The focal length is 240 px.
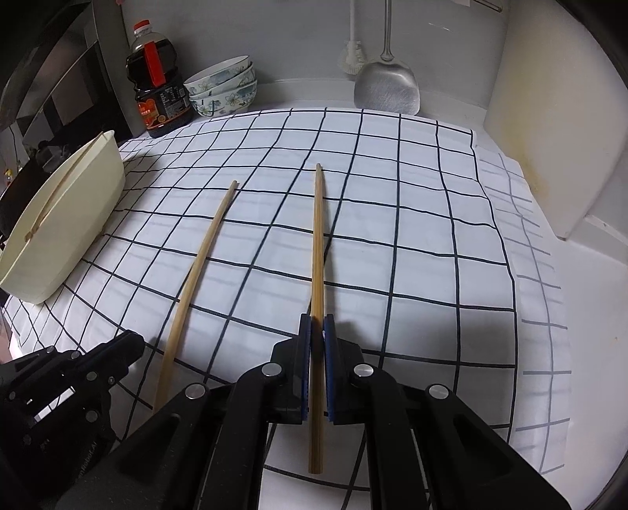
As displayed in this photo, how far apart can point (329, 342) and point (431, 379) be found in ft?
0.226

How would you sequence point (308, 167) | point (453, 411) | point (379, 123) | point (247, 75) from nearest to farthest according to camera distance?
point (453, 411), point (308, 167), point (379, 123), point (247, 75)

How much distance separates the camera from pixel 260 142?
257 millimetres

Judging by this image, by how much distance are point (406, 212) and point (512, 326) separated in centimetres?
11.9

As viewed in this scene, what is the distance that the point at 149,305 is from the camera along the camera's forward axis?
148mm

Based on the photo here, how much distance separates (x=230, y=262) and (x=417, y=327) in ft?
0.431

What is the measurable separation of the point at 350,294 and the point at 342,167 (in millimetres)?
134

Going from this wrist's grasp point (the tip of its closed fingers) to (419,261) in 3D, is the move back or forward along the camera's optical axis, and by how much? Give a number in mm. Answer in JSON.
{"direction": "forward", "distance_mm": 26}

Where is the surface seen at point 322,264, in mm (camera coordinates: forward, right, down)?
(151, 4, -2)

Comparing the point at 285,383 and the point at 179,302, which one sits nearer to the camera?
the point at 285,383

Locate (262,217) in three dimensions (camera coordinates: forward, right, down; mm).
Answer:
(187, -42, -40)

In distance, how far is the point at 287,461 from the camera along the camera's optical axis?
0.306 ft

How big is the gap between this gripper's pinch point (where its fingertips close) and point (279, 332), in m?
0.023

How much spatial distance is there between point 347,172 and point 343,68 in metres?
0.249

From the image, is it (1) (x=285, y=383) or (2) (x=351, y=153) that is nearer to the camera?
(1) (x=285, y=383)

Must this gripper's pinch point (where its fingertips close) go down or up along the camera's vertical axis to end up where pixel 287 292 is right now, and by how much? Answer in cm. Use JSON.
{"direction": "up", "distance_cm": 2.1}

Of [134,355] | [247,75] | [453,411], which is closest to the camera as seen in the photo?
[453,411]

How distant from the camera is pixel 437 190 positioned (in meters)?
0.194

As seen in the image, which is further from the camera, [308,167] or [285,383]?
[308,167]

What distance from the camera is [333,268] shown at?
0.158 metres

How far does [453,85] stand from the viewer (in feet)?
0.886

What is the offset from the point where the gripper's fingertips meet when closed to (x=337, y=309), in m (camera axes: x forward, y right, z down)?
(0.013, 0.012, -0.012)

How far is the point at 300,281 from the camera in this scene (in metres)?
0.154

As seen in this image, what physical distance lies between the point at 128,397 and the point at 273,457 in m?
0.106

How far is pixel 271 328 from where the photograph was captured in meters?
0.137

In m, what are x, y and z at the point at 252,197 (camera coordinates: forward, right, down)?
(0.202, -0.055, -0.062)

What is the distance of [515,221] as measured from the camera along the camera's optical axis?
0.570ft
